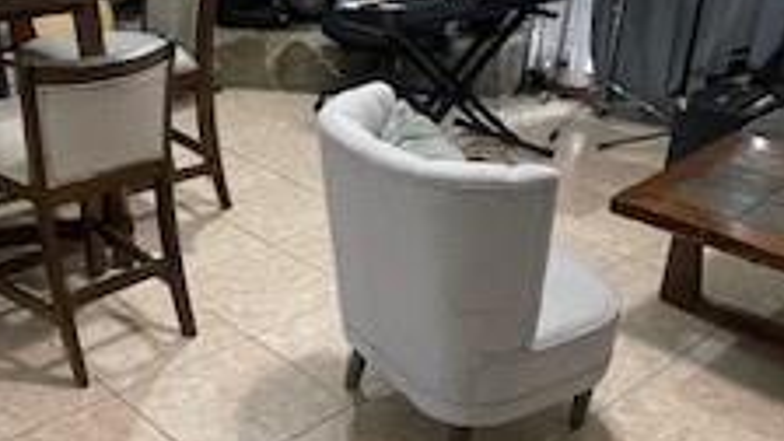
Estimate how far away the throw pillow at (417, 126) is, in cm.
185.4
